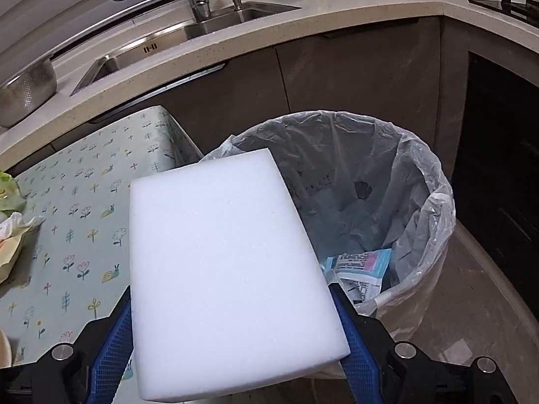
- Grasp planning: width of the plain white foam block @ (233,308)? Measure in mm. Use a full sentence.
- The true width of the plain white foam block @ (233,308) is 67 mm.
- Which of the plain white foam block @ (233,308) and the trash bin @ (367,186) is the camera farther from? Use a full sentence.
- Between the plain white foam block @ (233,308) and the trash bin @ (367,186), the greater distance from the camera belongs to the trash bin.
